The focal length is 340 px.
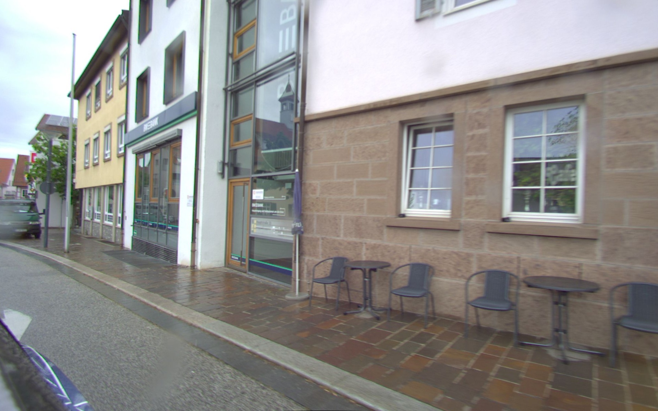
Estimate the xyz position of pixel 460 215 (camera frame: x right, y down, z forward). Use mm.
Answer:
(1854, 147, 4631)

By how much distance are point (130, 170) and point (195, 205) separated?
24.1ft

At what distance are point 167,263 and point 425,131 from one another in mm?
8088

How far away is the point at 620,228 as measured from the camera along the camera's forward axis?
11.8 ft

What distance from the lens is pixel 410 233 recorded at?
5084mm

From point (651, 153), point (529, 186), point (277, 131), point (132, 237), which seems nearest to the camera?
point (651, 153)

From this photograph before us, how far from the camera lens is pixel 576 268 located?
3786 mm

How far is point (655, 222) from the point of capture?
346 centimetres

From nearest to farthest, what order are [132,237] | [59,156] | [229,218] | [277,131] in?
[277,131] → [229,218] → [132,237] → [59,156]

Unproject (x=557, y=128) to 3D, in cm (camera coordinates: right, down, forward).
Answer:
(289, -91, 423)

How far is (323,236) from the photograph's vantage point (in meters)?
6.05

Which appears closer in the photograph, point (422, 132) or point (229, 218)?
point (422, 132)

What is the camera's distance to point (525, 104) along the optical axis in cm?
437

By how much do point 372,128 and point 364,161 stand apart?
525mm

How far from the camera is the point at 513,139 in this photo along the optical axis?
4.46 m

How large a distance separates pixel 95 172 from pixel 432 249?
2223 centimetres

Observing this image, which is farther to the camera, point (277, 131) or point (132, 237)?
point (132, 237)

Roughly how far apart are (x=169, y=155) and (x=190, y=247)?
4323 millimetres

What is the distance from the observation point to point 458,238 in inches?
182

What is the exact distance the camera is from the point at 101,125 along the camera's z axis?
20.0 meters

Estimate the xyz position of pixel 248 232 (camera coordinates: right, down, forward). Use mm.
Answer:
(-2076, 746, 9493)

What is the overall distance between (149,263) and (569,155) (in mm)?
10116
